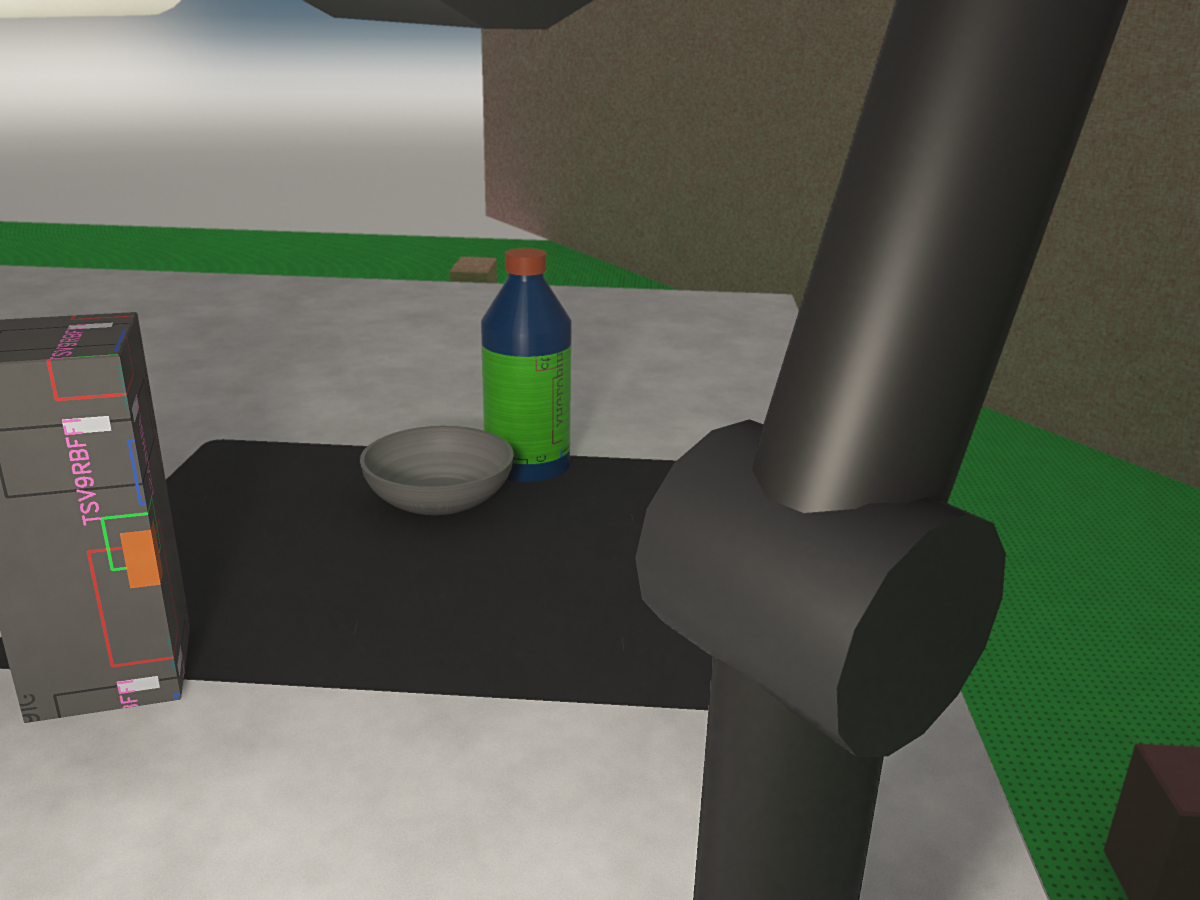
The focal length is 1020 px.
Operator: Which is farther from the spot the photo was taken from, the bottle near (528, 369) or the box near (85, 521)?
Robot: bottle
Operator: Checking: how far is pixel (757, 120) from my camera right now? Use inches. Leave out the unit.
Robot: 146.4
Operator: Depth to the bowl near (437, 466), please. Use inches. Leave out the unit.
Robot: 31.1
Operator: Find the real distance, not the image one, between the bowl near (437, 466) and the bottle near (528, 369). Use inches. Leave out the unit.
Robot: 4.3
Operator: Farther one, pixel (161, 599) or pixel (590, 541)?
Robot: pixel (590, 541)
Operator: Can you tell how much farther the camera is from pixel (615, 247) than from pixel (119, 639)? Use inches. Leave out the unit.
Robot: 163.0
